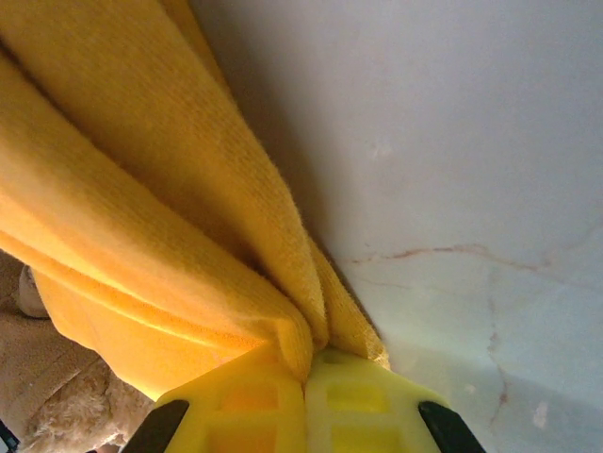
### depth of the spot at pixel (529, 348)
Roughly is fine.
53 mm

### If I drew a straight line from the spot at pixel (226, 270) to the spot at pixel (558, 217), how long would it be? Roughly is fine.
48 mm

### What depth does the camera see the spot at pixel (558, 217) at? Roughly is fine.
39 mm

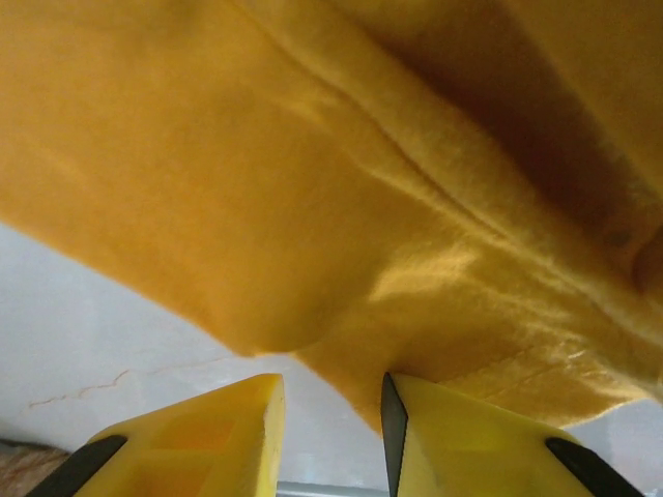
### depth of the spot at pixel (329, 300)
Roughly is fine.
91 mm

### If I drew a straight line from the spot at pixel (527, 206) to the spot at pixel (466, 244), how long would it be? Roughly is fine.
12 mm

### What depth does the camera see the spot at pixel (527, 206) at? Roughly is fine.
68 mm

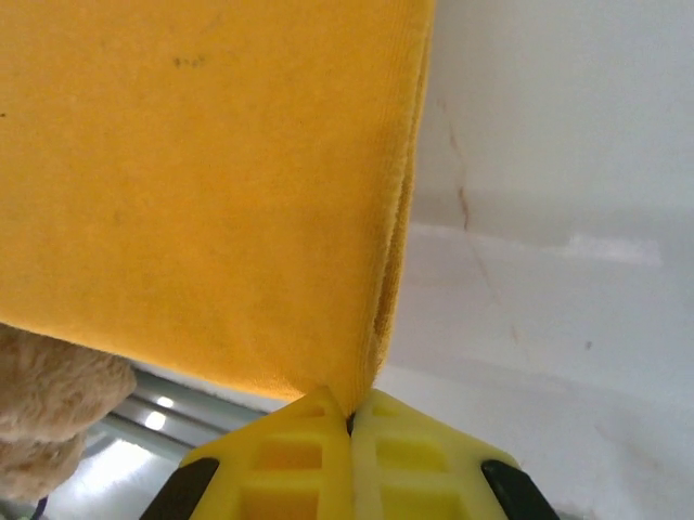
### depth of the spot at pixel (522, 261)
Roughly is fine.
120 mm

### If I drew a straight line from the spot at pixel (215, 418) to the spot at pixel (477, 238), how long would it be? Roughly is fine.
185 mm

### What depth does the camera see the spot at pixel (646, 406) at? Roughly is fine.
125 mm

